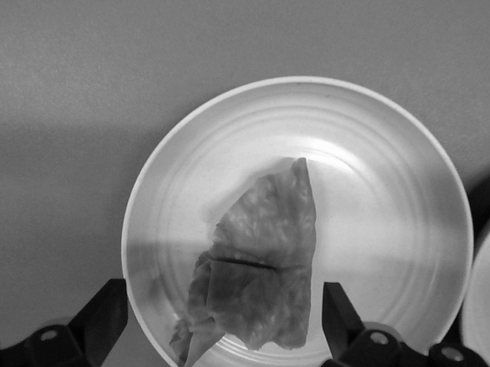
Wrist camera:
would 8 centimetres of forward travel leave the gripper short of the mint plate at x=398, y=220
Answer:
No.
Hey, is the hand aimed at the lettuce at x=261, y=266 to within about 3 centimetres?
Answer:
Yes.
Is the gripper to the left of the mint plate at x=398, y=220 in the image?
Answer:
Yes.
